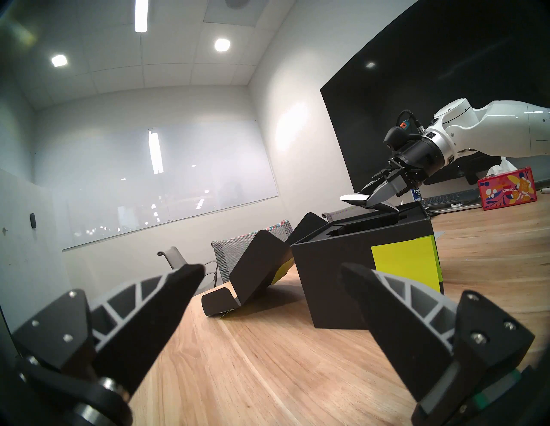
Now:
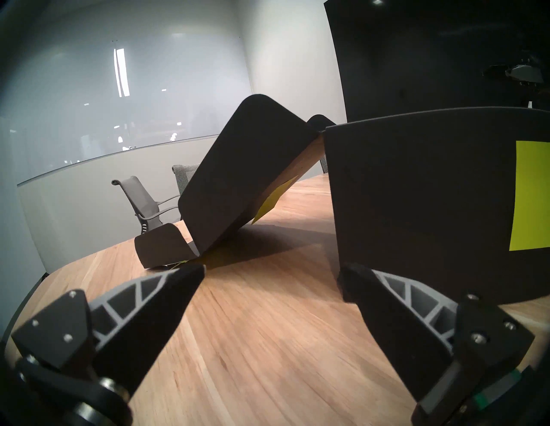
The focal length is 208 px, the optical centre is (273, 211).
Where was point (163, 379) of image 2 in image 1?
[227, 366]
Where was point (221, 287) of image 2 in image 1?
[254, 325]
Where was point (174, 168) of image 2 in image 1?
[212, 243]
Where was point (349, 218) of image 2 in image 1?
[309, 283]
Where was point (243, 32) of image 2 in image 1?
[258, 116]
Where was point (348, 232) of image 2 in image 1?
[311, 289]
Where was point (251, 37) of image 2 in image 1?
[264, 118]
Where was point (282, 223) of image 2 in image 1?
[294, 283]
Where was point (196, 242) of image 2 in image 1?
[239, 297]
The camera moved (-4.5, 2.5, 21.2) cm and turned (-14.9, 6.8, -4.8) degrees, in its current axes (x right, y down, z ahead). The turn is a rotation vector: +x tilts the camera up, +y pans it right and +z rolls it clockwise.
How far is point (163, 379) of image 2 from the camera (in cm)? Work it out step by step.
In image 1: (227, 366)
Lens distortion: too large to triangulate
Depth by eye ≈ 13.8 cm
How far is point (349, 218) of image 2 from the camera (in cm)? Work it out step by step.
In image 1: (309, 283)
Lens distortion: small
Corrected for the turn = (309, 283) rotated by (14.9, -6.8, 4.8) degrees = (279, 227)
Parallax in x = 279 - 349 = -70 px
Pixels from centre = 279 - 273 = 6 px
Depth = (focal length * move right - pixels from centre * move ahead) / parallax = (208 * (-4.5) - 6 * 21.2) / (-70) = (-936 - 127.2) / (-70) = -1063.2 / (-70) = 15.2 cm
